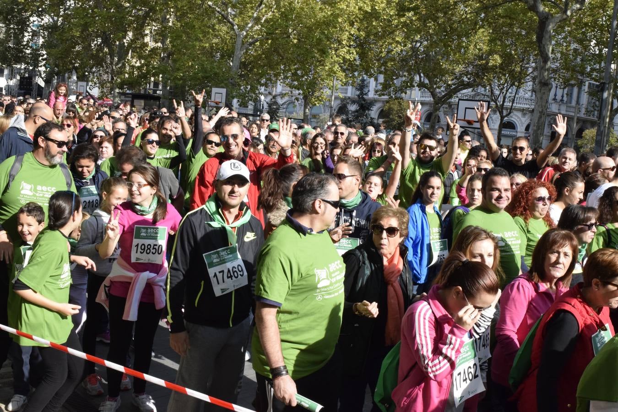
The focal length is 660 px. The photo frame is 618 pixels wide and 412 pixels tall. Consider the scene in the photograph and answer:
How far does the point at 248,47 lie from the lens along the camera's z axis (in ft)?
110

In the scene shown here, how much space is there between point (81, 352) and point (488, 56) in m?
36.4

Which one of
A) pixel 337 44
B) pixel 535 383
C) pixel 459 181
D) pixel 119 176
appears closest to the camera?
pixel 535 383

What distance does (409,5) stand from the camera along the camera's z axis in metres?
20.1

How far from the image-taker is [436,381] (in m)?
3.01

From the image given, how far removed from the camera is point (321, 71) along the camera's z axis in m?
31.2

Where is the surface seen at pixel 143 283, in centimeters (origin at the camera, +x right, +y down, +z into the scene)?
(-117, 54, 468)

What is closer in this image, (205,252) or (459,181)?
(205,252)

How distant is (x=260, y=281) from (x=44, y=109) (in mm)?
3559

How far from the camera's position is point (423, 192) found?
575 cm

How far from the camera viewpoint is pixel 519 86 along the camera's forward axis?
3584 centimetres

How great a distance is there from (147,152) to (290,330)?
4551 millimetres

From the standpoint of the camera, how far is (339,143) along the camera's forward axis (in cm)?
1101

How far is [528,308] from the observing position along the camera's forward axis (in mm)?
3916

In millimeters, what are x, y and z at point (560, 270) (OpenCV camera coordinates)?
(1521, 389, 4008)

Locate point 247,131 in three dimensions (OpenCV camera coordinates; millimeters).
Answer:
(-788, -952, 8477)

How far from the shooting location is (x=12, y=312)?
4340 millimetres

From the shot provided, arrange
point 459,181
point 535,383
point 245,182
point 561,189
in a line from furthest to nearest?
point 459,181 > point 561,189 > point 245,182 > point 535,383

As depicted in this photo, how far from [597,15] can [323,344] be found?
28.8m

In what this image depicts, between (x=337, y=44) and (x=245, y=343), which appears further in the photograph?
(x=337, y=44)

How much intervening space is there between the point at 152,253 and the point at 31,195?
1131 millimetres

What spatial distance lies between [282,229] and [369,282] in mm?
983

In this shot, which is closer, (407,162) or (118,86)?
(407,162)
